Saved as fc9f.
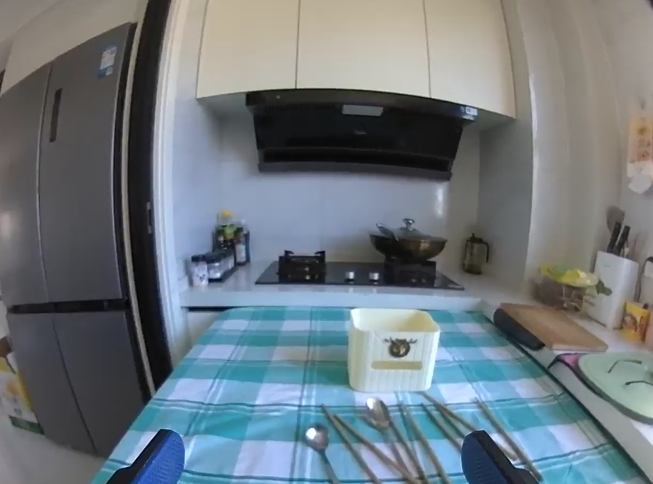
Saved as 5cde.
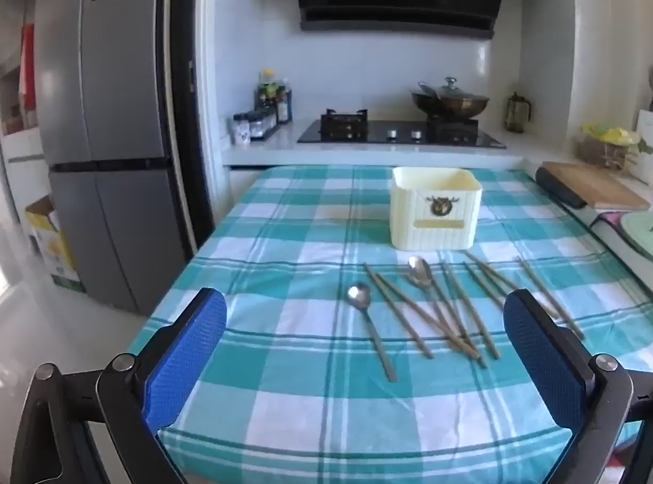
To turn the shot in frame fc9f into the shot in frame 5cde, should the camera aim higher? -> no
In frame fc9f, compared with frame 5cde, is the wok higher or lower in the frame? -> lower
